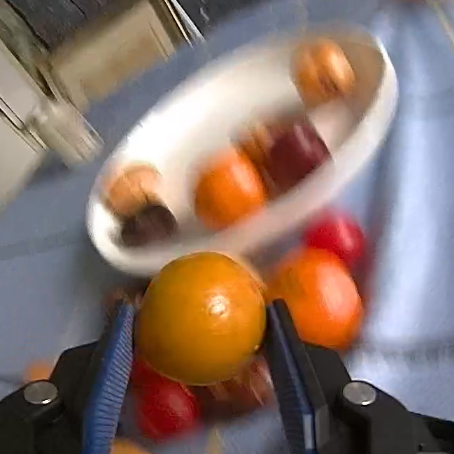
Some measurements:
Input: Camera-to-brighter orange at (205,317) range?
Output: 10.7 centimeters
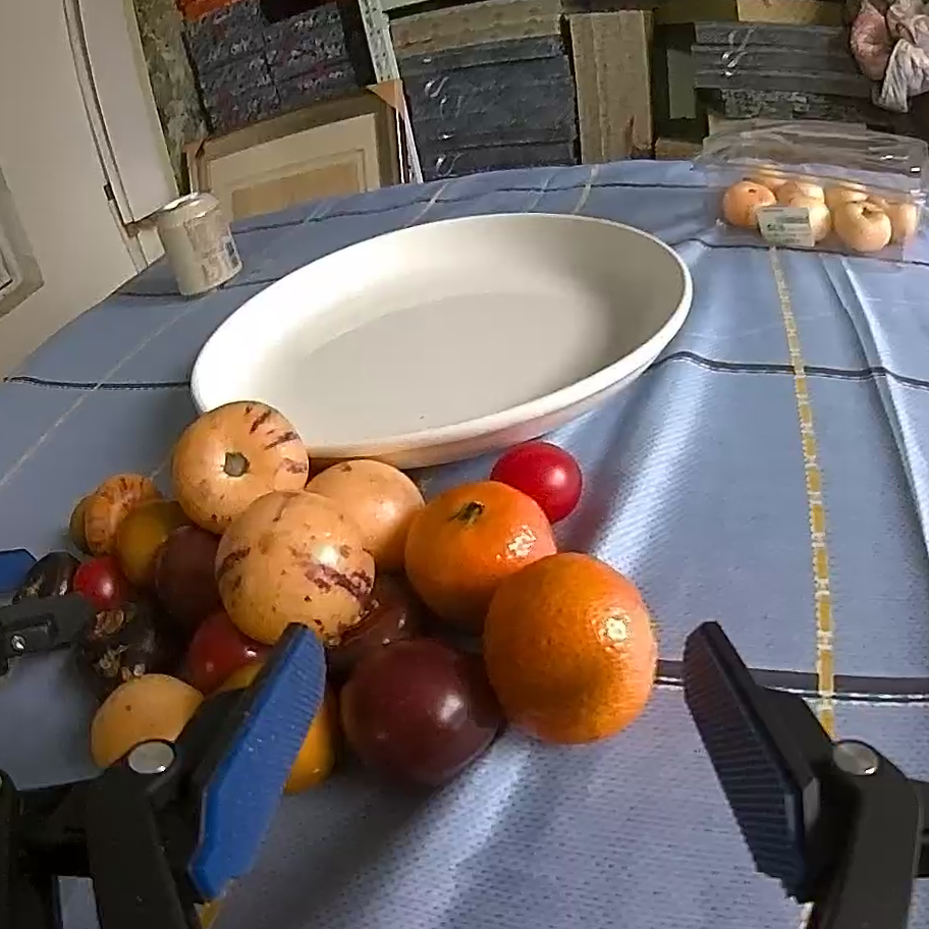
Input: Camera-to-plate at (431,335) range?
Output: 34.3 centimeters
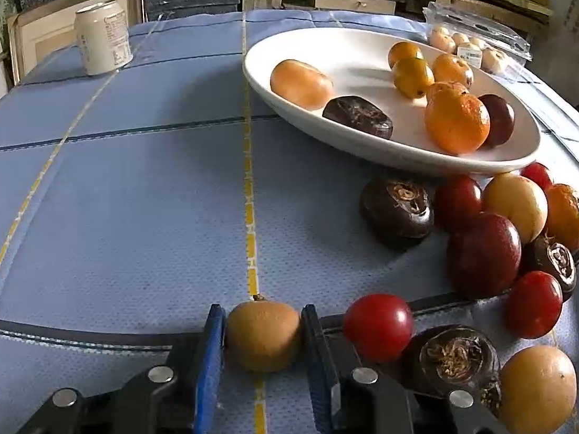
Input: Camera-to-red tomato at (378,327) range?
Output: 10.8 centimeters
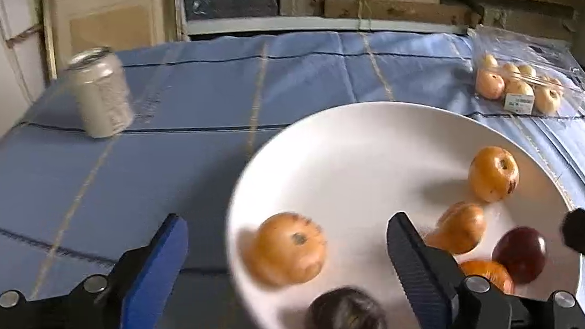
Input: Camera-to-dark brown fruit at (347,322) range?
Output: 14.8 centimeters
